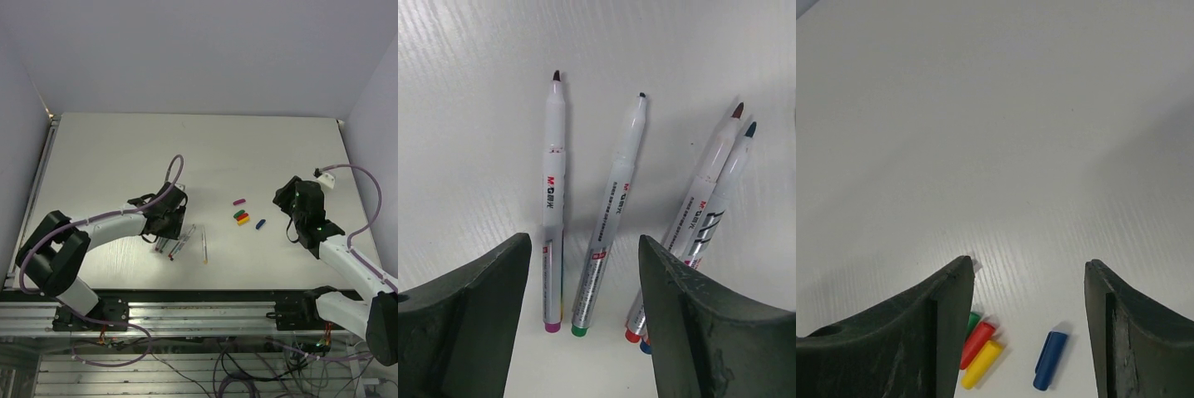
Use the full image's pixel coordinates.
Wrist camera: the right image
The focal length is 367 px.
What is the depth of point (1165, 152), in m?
0.251
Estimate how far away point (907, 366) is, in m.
0.077
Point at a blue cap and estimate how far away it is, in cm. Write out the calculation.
Pixel: (1050, 359)
Edges: (1037, 389), (1060, 332)
Span in pixels = √((1060 - 1037)² + (389 - 332)²) = 61 px
Real span ≈ 4.1 cm
Depth = focal length × real span / span in pixels = 367 × 4.1 / 61 = 24.7 cm
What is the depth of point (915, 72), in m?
0.365
